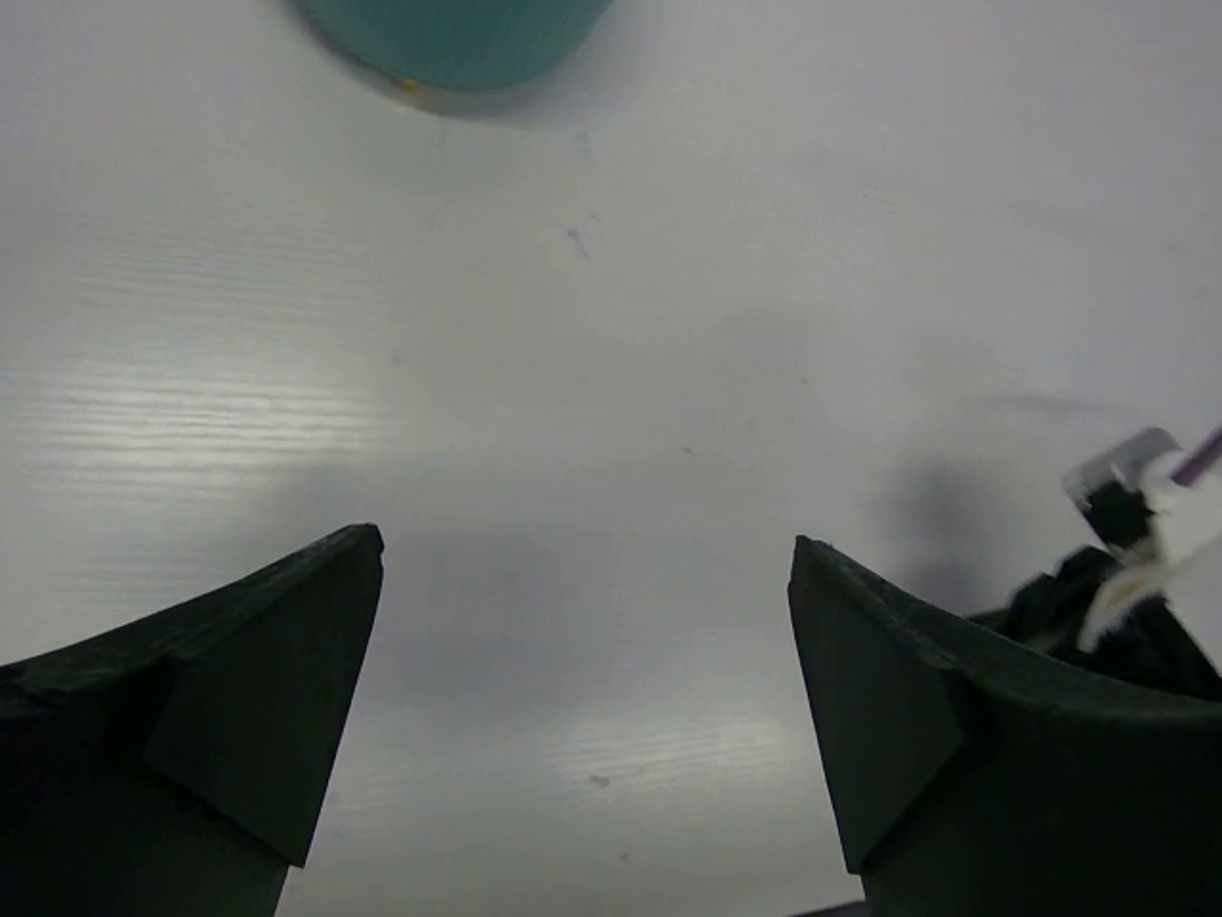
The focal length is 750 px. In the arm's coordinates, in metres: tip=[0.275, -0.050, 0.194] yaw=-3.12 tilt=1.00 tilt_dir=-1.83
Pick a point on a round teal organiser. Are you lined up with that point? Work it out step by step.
Round teal organiser: at (472, 46)
Going straight down, the gripper lands at: (426, 526)
Error right in the picture ≈ 0.002 m
Error up in the picture ≈ 0.174 m
Picture right, in the arm's axes = (cos(yaw), sin(yaw)) = (cos(-3.12), sin(-3.12)) = (-1.000, -0.022)
Picture up, in the arm's axes = (-sin(yaw), cos(yaw)) = (0.022, -1.000)
Move = error right · picture right + error up · picture up = 0.002 · (-1.000, -0.022) + 0.174 · (0.022, -1.000) = (0.002, -0.174) m
Target = tip + move = (0.275, -0.050) + (0.002, -0.174) = (0.277, -0.224) m
Distance to move = √(0.002² + (-0.174)²) = 0.174 m
Lined up (within 0.02 m)? 0.174 ≥ 0.02, so no
